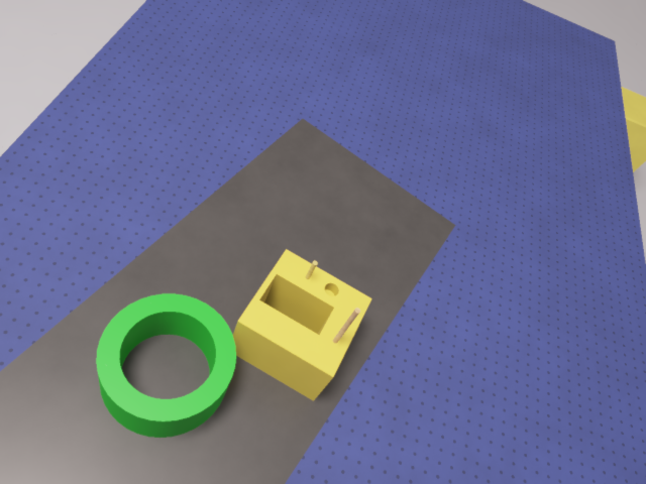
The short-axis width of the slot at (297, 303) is 32 millimeters.
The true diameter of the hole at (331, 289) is 14 millimeters.
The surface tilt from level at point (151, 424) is 88°.
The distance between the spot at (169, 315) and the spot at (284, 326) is 100 millimeters.
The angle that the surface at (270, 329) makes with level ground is 0°.
